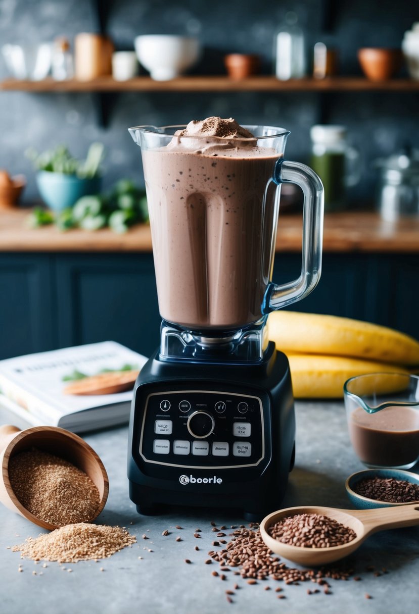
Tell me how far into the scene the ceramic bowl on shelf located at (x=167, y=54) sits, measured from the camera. around 93.5 inches
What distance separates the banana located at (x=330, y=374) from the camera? around 51.5 inches
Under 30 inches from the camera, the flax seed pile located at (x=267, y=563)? no
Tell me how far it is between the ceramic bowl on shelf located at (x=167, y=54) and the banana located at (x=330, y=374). around 49.7 inches
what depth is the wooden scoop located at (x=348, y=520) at around 38.8 inches
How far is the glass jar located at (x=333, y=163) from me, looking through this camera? around 96.4 inches
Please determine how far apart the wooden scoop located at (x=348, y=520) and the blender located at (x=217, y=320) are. around 9.0 inches
